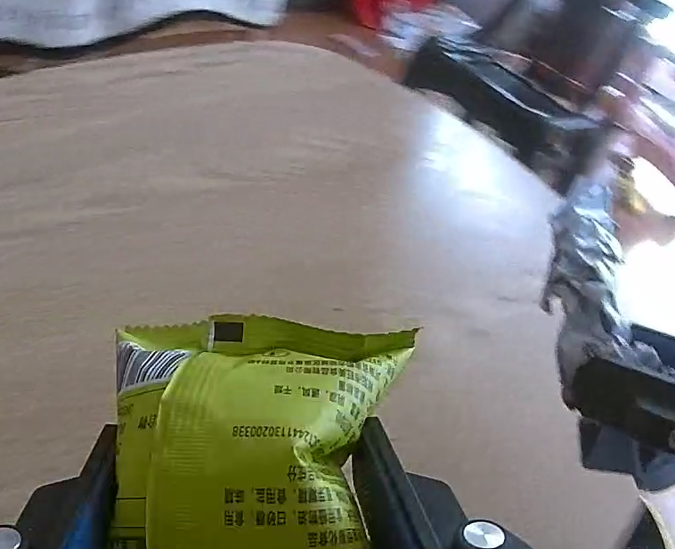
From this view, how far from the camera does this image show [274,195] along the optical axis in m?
0.34

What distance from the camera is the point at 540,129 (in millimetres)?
1053

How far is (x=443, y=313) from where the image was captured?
0.31m

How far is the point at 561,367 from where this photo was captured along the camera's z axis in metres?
0.15

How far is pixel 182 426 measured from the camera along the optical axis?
91mm

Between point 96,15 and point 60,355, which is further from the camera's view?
point 96,15

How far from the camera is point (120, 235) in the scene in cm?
28.3

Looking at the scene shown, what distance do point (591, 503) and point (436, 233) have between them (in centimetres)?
19.6

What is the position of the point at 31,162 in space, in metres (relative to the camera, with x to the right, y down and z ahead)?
(-0.195, -0.075, 0.310)

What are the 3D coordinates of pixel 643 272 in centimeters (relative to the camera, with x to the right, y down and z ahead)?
(82.4, -1.3, 129.9)

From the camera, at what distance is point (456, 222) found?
1.238ft

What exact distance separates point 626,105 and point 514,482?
1.45 metres

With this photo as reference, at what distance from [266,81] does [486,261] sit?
0.25 meters

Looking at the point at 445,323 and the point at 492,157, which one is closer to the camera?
the point at 445,323

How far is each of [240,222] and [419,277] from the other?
0.362 ft

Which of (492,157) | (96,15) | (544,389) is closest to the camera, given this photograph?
(544,389)

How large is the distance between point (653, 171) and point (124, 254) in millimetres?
2013

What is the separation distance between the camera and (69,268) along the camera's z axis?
0.26 m

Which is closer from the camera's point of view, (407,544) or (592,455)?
(407,544)

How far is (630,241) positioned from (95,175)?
4.808 ft

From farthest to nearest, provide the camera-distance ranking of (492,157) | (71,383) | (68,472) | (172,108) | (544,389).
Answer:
(492,157) → (172,108) → (544,389) → (71,383) → (68,472)

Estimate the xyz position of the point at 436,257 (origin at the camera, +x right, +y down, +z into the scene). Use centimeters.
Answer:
(6.3, -1.1, 34.1)

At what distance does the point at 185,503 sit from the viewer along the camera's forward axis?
8.3 centimetres
